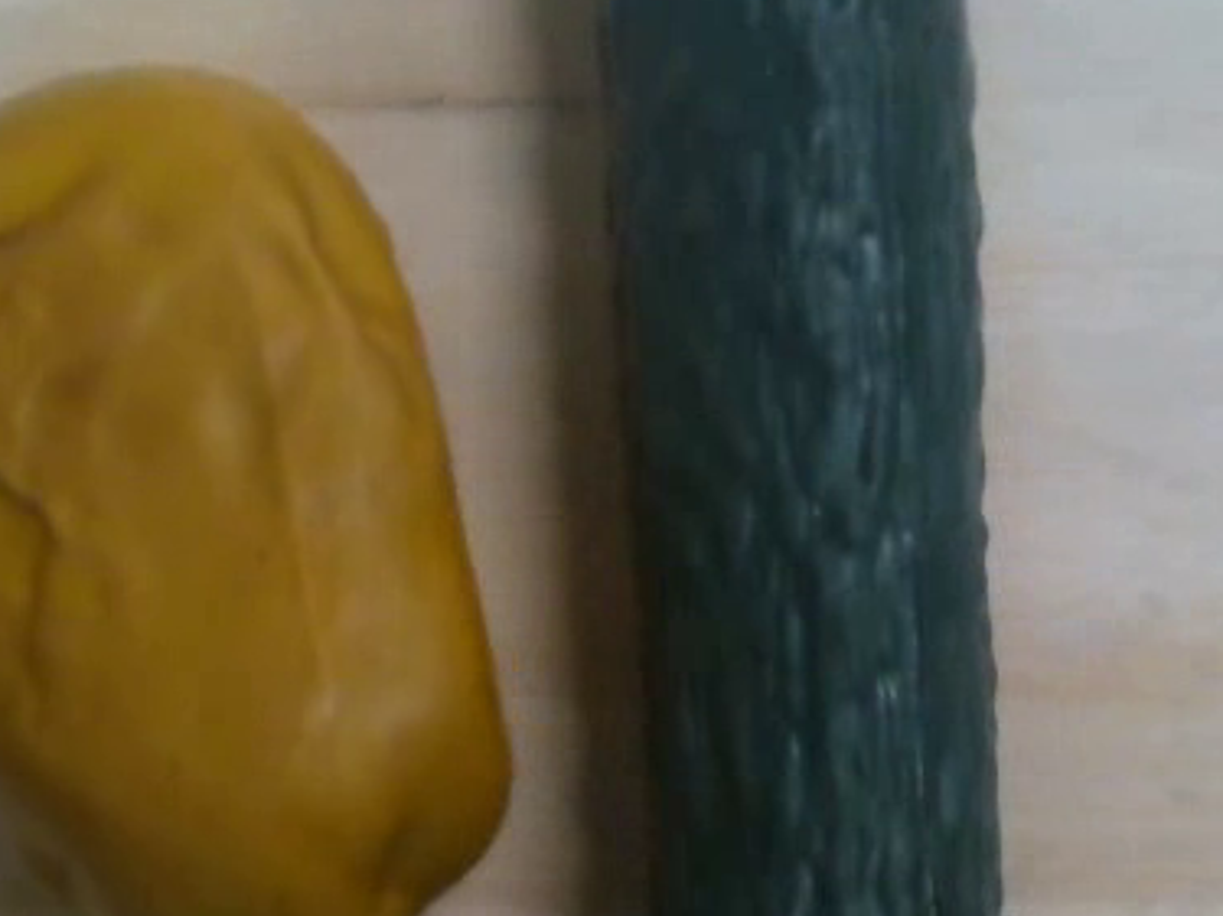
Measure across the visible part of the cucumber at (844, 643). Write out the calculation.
Physical size ≈ 3.0 cm
Edge pixels: (646, 653), (988, 637)
Size in the image = √((988 - 646)² + (653 - 637)²) = 342 px
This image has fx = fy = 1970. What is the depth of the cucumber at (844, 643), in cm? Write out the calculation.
Distance = focal length × physical size / size in the image = 1970 × 3.0 / 342 = 17.3 cm
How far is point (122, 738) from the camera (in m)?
0.168
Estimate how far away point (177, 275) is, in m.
0.174
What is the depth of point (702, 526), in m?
0.175
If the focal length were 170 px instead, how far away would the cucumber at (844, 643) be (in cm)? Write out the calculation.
Distance = focal length × physical size / size in the image = 170 × 3.0 / 342 = 1.5 cm
